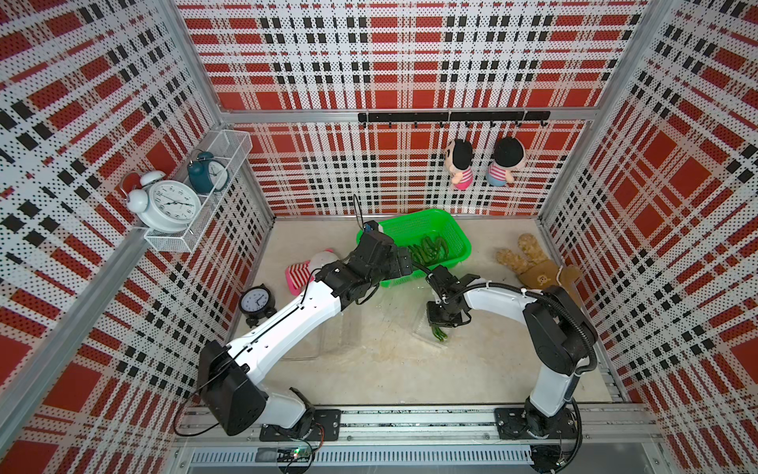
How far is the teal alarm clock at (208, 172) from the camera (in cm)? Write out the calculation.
Edges: (208, 151), (208, 193)
Real size ~ 11.3 cm
Size in the image = 193 - 151 = 42 px
Focal length ~ 290 px
Depth = focal length * real size / size in the image = 290 * 11.3 / 42 = 78.0 cm
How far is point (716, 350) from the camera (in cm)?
60.8
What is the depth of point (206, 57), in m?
0.80
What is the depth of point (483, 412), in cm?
78.3
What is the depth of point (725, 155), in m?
0.59
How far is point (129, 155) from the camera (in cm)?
62.1
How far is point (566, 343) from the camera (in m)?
0.49
